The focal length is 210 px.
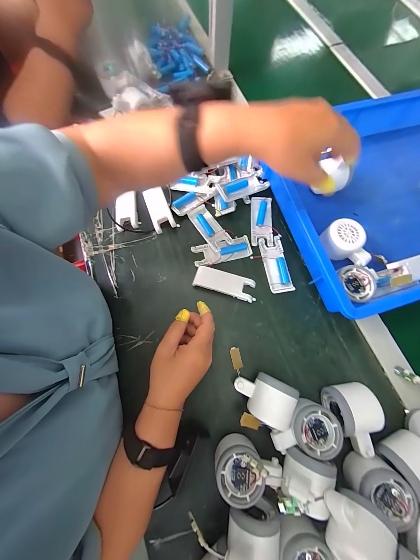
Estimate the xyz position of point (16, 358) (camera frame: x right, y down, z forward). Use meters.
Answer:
(-0.178, 0.073, 0.199)

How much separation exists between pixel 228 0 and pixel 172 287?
3.566 feet

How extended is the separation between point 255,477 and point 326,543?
0.09 m

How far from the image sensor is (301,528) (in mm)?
251

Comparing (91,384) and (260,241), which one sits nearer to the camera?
(91,384)

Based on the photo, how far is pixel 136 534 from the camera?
0.25 meters

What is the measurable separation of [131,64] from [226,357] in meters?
0.65

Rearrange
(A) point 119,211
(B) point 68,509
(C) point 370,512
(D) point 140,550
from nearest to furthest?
1. (B) point 68,509
2. (C) point 370,512
3. (A) point 119,211
4. (D) point 140,550

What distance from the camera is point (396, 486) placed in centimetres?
25.1

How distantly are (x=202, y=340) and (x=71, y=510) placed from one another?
0.20 metres

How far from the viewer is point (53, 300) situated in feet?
0.80

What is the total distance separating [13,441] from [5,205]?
8.06 inches

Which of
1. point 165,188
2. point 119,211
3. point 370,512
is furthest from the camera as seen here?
point 165,188

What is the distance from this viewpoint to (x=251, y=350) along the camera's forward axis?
350 millimetres

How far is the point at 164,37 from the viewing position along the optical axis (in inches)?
21.09

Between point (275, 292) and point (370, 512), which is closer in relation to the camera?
point (370, 512)

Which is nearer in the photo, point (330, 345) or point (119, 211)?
point (330, 345)

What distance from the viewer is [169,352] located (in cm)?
27.4

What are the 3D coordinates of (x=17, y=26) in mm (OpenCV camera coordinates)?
(-478, -631, 531)

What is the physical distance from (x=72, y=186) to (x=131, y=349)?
0.793 ft

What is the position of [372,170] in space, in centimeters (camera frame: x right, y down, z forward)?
(34.0, -23.0, 44.3)

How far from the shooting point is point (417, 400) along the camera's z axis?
0.32 metres

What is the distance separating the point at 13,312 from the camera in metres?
0.20
